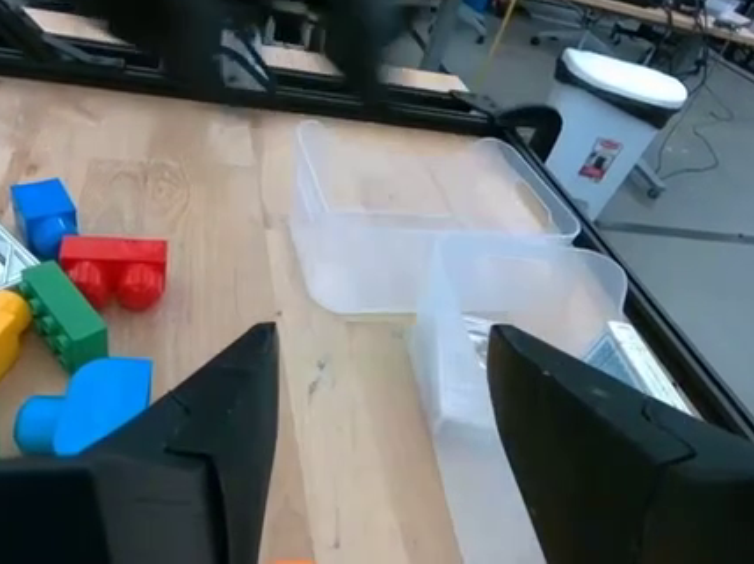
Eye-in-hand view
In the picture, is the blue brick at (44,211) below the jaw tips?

No

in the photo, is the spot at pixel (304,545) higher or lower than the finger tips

Lower

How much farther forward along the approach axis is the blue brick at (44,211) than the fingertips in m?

Roughly 0.256 metres

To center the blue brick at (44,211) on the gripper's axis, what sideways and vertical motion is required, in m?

Left: 0.199 metres and down: 0.050 metres

